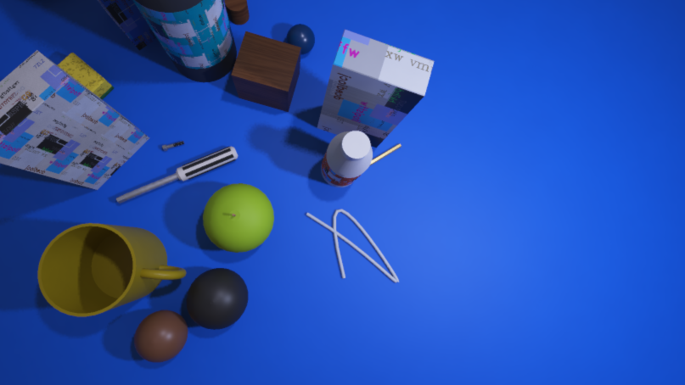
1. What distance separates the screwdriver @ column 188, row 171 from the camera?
45.7 centimetres.
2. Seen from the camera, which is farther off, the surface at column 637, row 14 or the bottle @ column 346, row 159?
The surface at column 637, row 14.
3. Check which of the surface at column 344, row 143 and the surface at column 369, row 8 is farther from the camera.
The surface at column 369, row 8.
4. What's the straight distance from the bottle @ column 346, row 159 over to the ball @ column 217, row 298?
20.8 centimetres.
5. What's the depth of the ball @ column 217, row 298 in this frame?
39.4 centimetres.
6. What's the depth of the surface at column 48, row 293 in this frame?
35.0 centimetres.
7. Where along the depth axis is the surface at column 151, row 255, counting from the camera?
40.6 centimetres.
